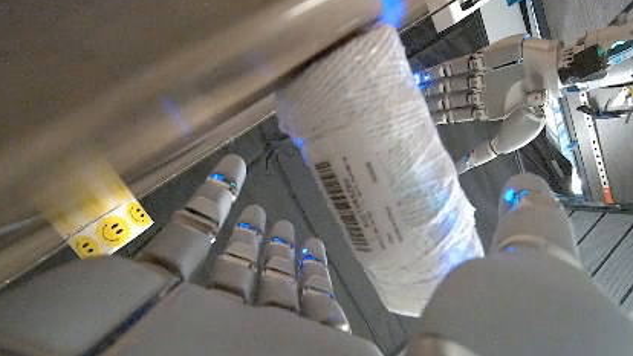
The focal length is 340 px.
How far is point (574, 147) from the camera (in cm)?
222.0
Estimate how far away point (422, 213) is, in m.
0.120
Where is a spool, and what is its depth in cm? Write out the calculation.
Pixel: (390, 194)
Edges: (330, 208), (441, 144)
Size in pixels = √((441 - 330)² + (208 - 144)²) = 128 px
True size ≈ 4.6 cm
Distance = focal length · true size / size in pixels = 340 · 4.6 / 128 = 12.2 cm
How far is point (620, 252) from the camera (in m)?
1.939
